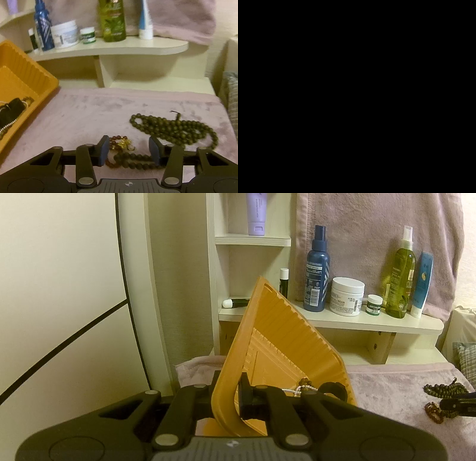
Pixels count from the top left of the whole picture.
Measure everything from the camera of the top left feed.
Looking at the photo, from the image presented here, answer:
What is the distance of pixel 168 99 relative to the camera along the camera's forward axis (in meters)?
0.254

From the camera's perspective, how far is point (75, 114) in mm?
251

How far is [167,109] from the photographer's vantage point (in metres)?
0.233

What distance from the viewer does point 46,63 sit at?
383 millimetres

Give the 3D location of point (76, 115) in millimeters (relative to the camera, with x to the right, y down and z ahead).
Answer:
(-75, 33, 248)

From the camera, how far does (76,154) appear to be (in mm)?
79

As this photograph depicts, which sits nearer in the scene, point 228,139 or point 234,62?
point 228,139

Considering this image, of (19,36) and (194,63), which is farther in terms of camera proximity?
(19,36)

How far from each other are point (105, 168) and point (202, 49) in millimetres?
297

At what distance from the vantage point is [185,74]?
12.48 inches

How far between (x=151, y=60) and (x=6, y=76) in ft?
1.229

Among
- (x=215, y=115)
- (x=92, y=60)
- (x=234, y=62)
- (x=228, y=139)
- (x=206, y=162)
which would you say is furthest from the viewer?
(x=92, y=60)

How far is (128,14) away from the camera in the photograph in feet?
0.860

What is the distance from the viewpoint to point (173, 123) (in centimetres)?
17.9

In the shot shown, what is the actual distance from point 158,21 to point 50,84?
0.270m

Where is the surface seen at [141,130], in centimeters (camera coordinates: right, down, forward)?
(3.2, 4.9, 20.2)

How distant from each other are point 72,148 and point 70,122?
5.6 centimetres
